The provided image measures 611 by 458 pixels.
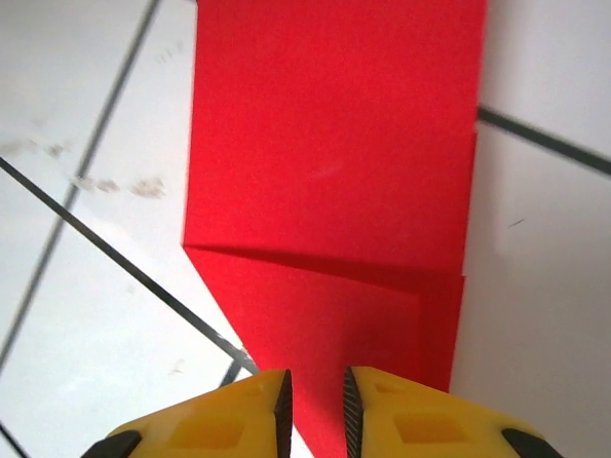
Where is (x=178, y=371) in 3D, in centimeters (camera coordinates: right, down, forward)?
(-4.5, 5.1, 14.3)

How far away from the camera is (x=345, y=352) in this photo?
11.5 centimetres

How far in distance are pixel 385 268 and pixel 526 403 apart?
0.05 metres

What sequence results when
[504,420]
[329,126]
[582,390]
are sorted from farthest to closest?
[329,126] > [582,390] > [504,420]

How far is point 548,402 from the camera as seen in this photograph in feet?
0.33

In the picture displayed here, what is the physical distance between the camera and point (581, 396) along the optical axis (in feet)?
0.32

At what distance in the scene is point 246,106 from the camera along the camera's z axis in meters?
0.14

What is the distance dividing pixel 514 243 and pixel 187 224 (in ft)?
0.34

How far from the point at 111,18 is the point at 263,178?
9.9 cm

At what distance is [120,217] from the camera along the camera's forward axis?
0.16 m

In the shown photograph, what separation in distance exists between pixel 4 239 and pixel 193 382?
11.7 centimetres

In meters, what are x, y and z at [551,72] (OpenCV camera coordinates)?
(0.063, -0.040, 0.103)

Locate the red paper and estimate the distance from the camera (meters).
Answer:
(331,144), 0.122 meters

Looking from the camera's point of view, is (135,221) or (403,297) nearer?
(403,297)

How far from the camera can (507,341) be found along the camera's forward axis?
10.4 centimetres

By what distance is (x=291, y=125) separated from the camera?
0.13m

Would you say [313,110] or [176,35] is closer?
[313,110]

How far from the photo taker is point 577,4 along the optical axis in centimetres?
10.2
